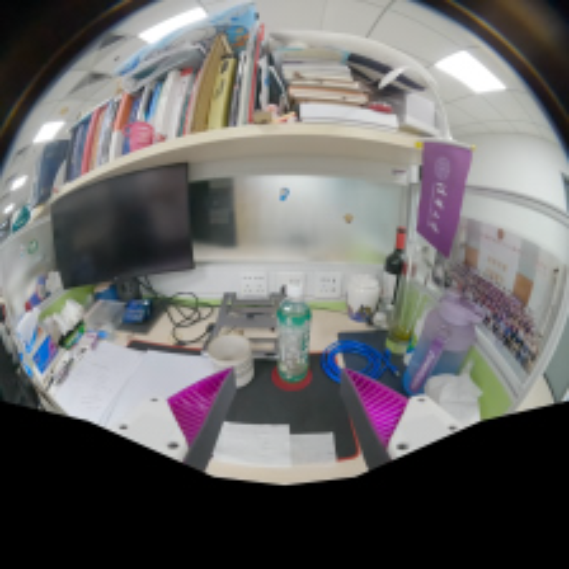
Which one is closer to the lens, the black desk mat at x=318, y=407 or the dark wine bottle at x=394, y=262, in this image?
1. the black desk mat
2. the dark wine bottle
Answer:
1
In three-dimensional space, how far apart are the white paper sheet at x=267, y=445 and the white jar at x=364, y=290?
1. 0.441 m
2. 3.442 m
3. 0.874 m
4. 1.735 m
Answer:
1
